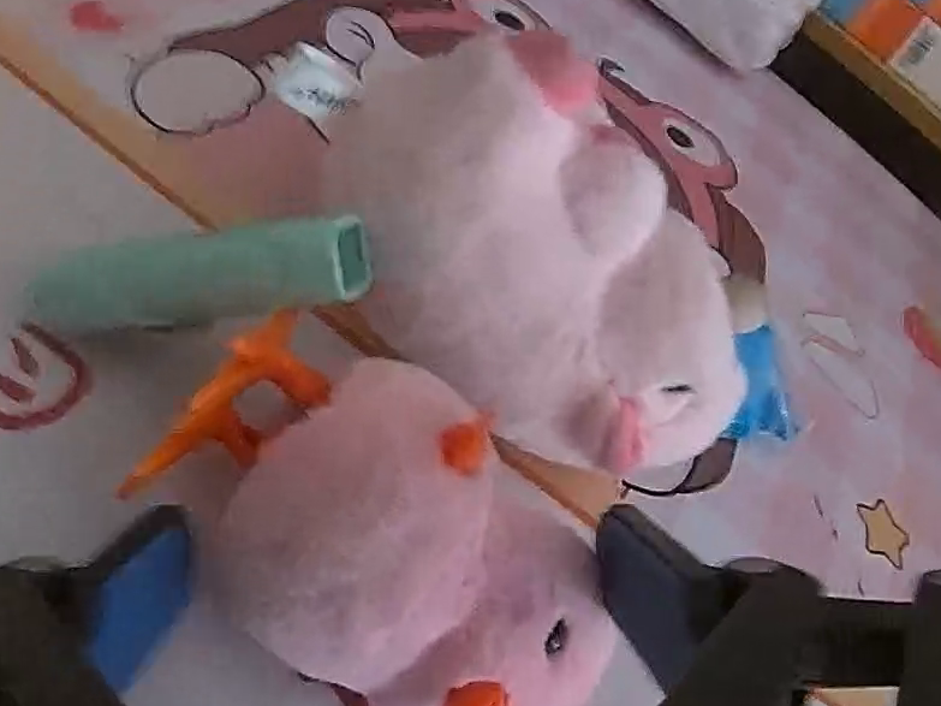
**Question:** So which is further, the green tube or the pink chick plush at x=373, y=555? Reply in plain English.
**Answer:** Ranking the green tube and the pink chick plush at x=373, y=555 by depth, the farther comes out as the green tube.

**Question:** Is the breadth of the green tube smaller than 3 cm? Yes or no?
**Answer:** Yes.

